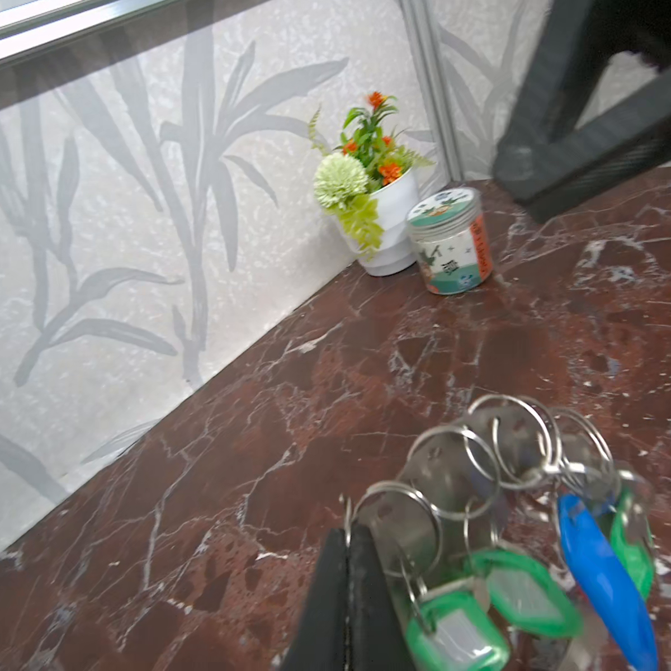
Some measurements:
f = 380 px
Counting only the direction the gripper points, the small jar is ahead of the jaw tips by 34 centimetres.
The side offset from the fingertips to the small jar works out to 11 centimetres to the right.
